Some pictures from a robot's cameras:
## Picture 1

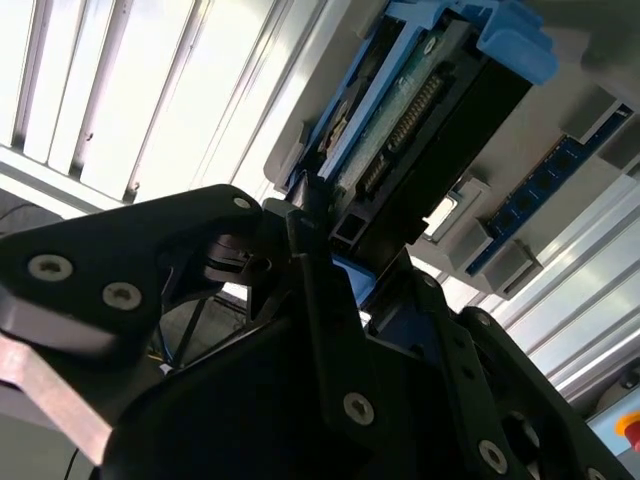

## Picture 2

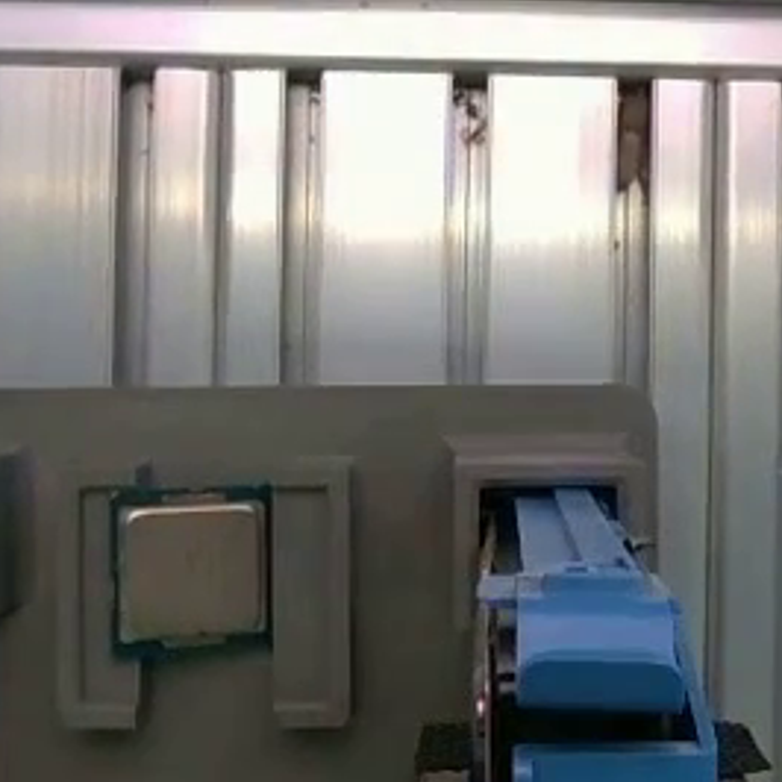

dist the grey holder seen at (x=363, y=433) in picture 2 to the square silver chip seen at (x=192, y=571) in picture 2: 4.8 cm.
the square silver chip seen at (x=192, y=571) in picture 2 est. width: 3.2 cm.
